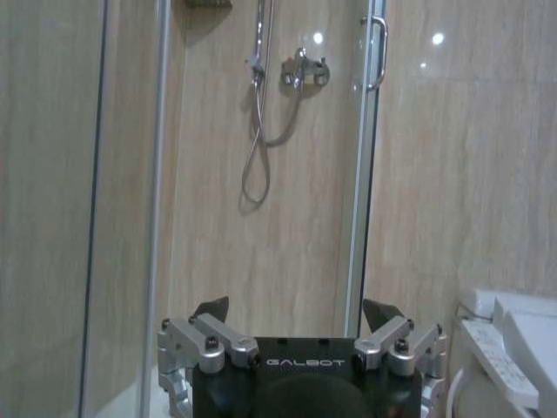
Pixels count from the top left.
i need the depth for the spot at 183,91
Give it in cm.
128.4 cm

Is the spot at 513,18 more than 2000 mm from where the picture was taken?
no

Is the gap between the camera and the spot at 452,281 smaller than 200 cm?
yes

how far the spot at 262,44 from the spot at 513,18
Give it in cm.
97.4 cm

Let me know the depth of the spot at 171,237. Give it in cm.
126.6 cm

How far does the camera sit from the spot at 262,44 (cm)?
122.9 cm

